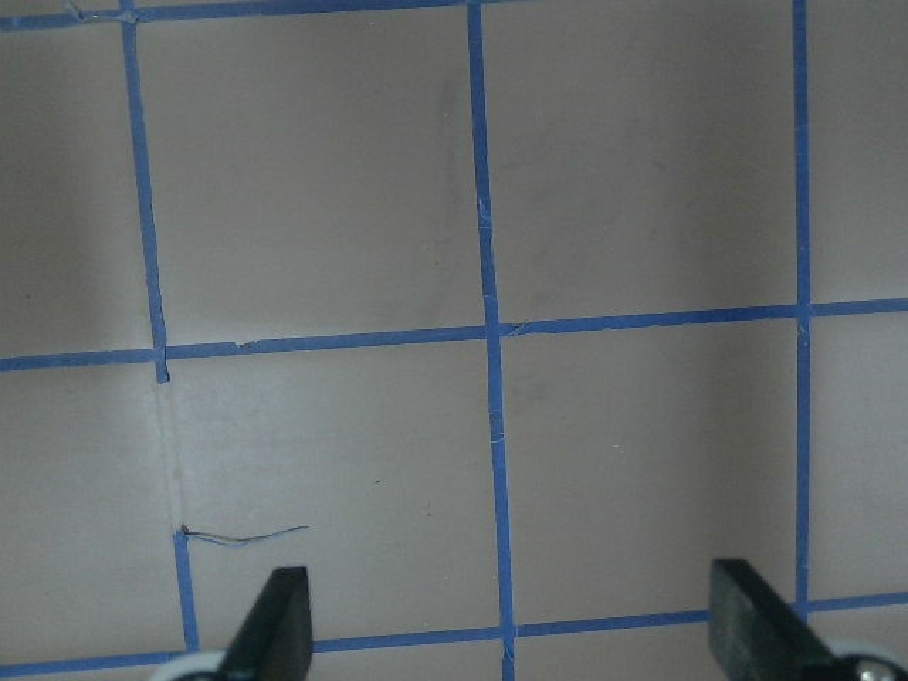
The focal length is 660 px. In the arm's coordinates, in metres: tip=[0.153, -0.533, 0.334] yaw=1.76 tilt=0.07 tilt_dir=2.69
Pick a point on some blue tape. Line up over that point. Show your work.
Blue tape: pixel (180, 546)
Where the gripper would land: (457, 398)
Gap right in the image ≈ -0.216 m
Gap up in the image ≈ -0.111 m
Image right, in the arm's axes = (cos(yaw), sin(yaw)) = (cos(1.76), sin(1.76)) = (-0.188, 0.982)
Image up, in the arm's axes = (-sin(yaw), cos(yaw)) = (-0.982, -0.188)
Move = gap right × image right + gap up × image up = -0.216 × (-0.188, 0.982) + (-0.111) × (-0.982, -0.188) = (0.150, -0.191) m
New position = tip + move = (0.153, -0.533) + (0.150, -0.191) = (0.303, -0.724) m
Length of the move = √(0.150² + (-0.191)²) = 0.243 m
Lined up to begin with (within 0.02 m)? 0.243 ≥ 0.02, so no
